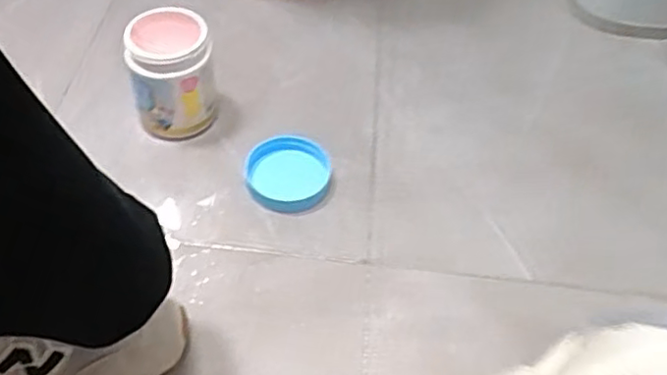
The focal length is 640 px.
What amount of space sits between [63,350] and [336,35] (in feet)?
1.77

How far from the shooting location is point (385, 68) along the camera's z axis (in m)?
0.82

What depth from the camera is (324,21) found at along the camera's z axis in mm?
874

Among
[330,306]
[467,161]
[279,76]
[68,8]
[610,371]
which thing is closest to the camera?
[610,371]

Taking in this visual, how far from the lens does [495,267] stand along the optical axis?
663 mm

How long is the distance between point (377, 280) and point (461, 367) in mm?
113

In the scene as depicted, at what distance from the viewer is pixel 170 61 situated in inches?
26.13

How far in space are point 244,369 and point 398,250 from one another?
19.9 cm

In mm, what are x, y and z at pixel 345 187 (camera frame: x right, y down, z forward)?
(13, -1, 728)

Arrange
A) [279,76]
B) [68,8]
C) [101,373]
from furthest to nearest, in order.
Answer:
[68,8], [279,76], [101,373]

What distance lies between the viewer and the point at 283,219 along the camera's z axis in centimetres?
68.6

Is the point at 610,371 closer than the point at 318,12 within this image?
Yes

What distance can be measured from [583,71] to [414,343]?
0.41 metres

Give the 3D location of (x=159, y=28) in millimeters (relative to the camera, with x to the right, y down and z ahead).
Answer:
(-192, -175, 689)

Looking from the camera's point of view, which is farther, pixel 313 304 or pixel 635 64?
pixel 635 64

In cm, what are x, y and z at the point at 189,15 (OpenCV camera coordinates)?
(-16.0, -19.1, 69.3)

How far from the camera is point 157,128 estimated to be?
72.7cm

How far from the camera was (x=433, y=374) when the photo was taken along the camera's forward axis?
598 millimetres

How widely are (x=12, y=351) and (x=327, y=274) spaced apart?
29.9 centimetres

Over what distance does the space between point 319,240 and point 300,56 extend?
29.1 centimetres

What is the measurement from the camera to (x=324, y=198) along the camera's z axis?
704mm

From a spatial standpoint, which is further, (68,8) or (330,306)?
(68,8)

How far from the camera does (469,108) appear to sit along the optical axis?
789 millimetres
